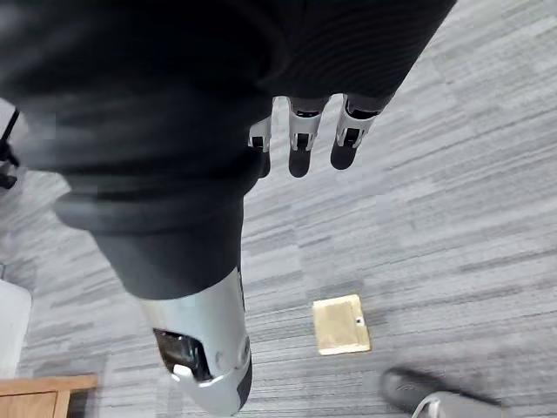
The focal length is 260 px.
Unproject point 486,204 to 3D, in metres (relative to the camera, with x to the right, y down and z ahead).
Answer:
(0.446, -0.030, 0.548)

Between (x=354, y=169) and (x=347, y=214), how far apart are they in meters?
0.132

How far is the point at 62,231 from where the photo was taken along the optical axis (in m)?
1.429

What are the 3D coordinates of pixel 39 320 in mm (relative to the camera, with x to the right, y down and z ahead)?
(-1069, 471, 1202)

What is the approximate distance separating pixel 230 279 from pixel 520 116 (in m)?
0.795

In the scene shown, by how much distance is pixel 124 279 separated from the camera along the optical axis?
0.210 ft

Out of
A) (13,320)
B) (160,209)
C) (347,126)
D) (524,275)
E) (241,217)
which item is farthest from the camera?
(13,320)

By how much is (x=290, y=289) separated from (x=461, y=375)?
0.372 m

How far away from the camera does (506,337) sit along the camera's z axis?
0.459m

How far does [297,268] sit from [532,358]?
0.463m

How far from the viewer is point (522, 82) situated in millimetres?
599

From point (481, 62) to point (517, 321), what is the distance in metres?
0.620

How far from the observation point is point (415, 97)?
2.318 ft

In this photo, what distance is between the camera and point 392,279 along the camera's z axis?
57.2 cm

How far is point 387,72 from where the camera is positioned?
7.3cm

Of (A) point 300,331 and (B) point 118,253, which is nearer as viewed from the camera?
(B) point 118,253

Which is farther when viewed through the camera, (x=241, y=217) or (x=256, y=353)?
(x=256, y=353)

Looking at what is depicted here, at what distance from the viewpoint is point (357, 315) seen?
57.8 cm

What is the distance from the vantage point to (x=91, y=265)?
1156 mm

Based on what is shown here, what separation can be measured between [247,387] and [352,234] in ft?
1.939

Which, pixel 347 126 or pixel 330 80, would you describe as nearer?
pixel 330 80

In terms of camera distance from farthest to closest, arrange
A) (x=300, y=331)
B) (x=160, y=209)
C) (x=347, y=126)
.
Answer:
(x=300, y=331) → (x=347, y=126) → (x=160, y=209)

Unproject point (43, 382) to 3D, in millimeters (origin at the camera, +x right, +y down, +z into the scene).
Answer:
(-660, 476, 749)
